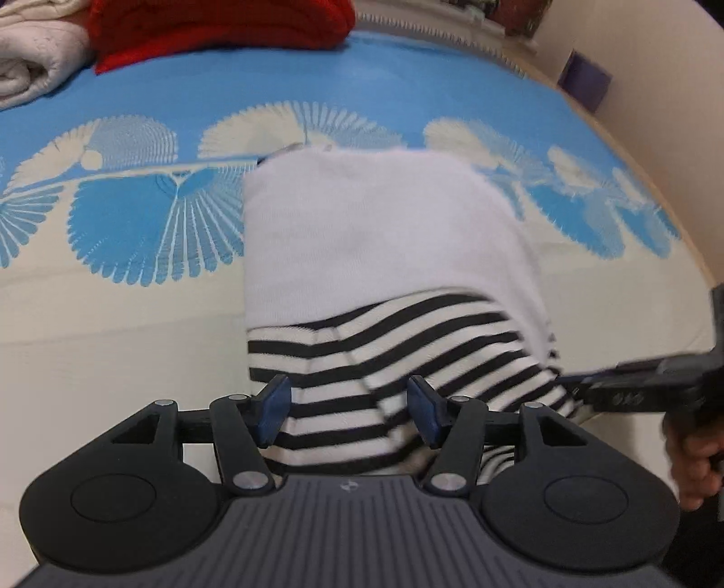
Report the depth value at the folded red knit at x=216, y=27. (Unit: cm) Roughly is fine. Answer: 49 cm
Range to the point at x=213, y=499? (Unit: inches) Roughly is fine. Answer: 2 in
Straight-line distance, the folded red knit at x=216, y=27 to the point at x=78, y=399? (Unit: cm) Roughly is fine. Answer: 72 cm
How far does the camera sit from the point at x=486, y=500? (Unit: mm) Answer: 52 mm
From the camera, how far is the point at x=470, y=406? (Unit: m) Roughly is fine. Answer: 0.10 m
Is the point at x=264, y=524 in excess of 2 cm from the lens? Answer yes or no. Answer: yes
